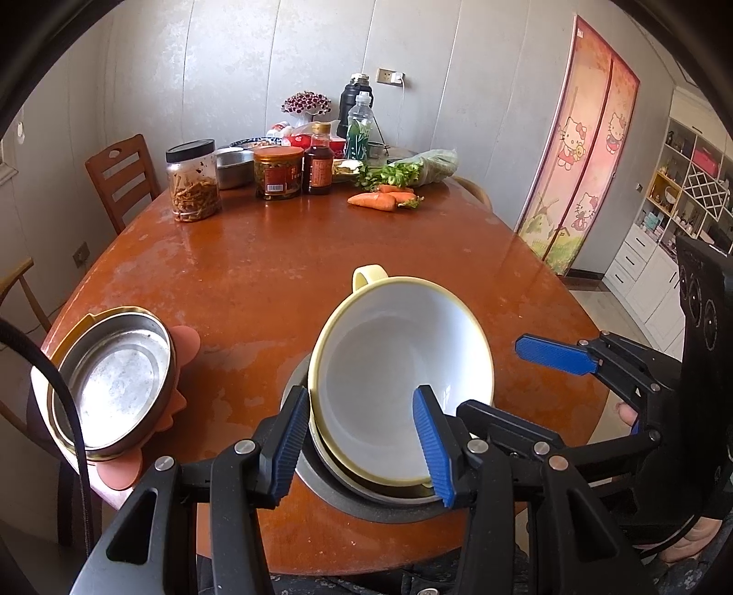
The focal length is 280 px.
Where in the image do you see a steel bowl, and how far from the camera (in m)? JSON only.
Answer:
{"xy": [233, 166], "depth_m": 0.487}

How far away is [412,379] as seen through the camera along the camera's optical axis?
0.17 m

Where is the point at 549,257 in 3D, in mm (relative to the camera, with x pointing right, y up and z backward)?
(1496, 493, -1859)

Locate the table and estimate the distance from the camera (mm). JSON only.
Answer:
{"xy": [274, 256], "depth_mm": 360}

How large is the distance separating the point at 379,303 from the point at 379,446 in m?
0.08

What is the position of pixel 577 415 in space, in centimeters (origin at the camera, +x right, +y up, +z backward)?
(24.0, -10.9, -23.5)

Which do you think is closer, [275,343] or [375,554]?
[375,554]

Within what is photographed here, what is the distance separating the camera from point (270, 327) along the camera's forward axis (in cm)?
27.1

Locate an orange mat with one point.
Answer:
(121,471)

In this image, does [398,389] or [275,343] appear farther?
[275,343]

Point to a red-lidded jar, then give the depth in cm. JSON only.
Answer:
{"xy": [278, 171], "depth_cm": 46.1}

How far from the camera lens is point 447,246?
1.468 ft

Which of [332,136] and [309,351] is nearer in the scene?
[309,351]

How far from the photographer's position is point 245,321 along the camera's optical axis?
0.27m

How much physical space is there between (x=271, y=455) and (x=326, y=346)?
65 millimetres

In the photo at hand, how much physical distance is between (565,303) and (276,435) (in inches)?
19.15

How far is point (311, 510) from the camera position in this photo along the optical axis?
0.519 feet

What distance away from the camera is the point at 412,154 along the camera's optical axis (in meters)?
1.02

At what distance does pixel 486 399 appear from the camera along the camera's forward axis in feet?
0.50

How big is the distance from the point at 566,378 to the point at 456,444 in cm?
28.9

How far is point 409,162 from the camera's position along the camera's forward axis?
614mm

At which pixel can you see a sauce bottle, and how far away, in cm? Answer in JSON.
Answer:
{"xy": [318, 160], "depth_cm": 47.9}
